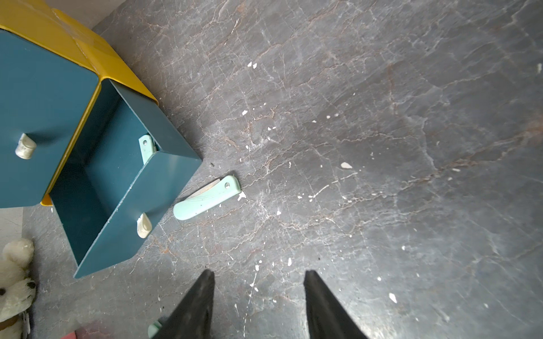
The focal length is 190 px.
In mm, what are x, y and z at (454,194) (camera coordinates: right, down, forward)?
(145, 17, 142)

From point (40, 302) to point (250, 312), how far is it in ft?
1.579

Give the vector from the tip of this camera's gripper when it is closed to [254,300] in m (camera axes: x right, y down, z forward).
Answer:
(-0.008, 0.077, 0.104)

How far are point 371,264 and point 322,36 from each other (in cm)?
20.5

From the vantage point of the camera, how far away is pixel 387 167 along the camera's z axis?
0.527ft

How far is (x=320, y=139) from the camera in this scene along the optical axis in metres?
0.184

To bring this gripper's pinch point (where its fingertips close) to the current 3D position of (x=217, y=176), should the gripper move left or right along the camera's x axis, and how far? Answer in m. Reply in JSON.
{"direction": "left", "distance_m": 0.054}

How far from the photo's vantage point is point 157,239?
0.858ft

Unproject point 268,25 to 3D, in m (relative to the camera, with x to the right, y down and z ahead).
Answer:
(0.008, -0.155, 0.218)

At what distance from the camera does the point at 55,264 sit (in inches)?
14.44

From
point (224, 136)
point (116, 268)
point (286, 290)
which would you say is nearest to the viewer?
point (286, 290)

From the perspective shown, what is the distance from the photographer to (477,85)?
5.58 inches

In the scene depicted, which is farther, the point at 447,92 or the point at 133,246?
the point at 133,246

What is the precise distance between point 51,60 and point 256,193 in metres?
0.224

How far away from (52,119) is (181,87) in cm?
13.9

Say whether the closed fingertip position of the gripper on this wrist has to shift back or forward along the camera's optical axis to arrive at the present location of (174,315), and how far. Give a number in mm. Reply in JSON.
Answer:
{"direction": "back", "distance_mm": 26}

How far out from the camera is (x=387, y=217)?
0.158 metres

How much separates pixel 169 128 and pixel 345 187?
8.35 inches

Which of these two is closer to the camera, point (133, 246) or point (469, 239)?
point (469, 239)

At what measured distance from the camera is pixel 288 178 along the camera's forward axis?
19.4 centimetres

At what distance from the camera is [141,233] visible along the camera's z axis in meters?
0.216

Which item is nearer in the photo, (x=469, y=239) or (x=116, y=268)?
(x=469, y=239)

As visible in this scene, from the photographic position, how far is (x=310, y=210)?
0.183 m

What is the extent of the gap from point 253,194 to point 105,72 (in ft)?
0.694

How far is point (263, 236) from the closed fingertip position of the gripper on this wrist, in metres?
0.106

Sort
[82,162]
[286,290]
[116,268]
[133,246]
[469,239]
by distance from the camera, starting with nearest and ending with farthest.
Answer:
1. [469,239]
2. [286,290]
3. [133,246]
4. [116,268]
5. [82,162]

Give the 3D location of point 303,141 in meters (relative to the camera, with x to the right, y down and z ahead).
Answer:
(0.042, -0.026, 0.191)
